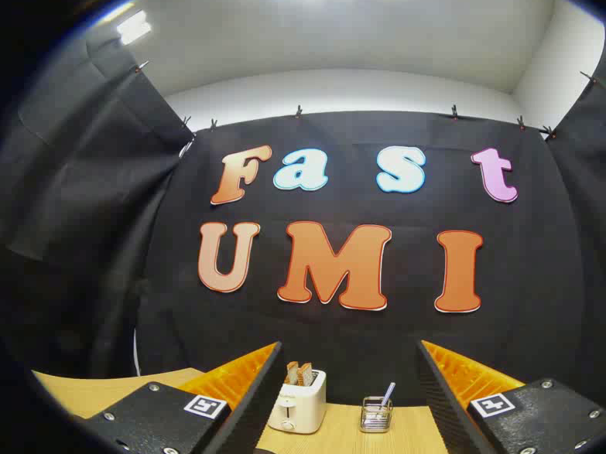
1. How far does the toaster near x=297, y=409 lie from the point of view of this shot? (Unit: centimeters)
39.2 centimeters
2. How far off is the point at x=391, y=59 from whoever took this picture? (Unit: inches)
69.1 inches
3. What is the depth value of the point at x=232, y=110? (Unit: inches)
79.6 inches
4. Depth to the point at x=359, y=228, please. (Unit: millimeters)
810 millimeters
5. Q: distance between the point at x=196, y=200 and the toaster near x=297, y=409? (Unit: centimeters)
106.3 centimeters
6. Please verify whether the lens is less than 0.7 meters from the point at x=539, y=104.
No
